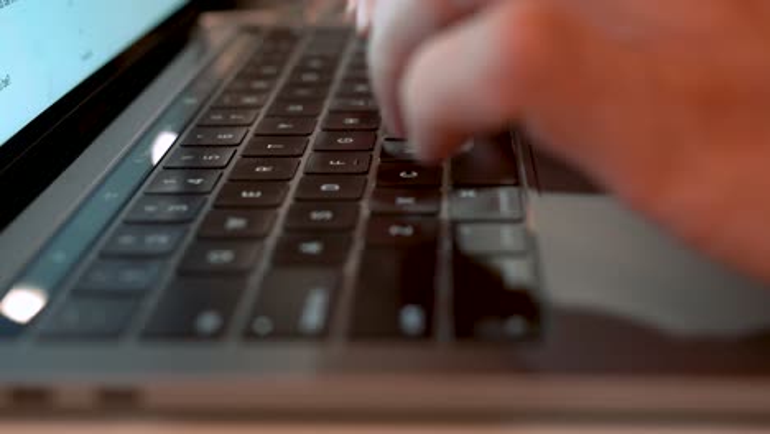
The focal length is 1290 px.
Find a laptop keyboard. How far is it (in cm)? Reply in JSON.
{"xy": [310, 226], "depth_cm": 27.7}
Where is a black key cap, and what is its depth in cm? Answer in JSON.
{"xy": [194, 309], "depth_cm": 24.7}
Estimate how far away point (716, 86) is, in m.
0.225
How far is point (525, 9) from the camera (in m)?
0.218
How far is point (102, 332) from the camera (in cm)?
24.2
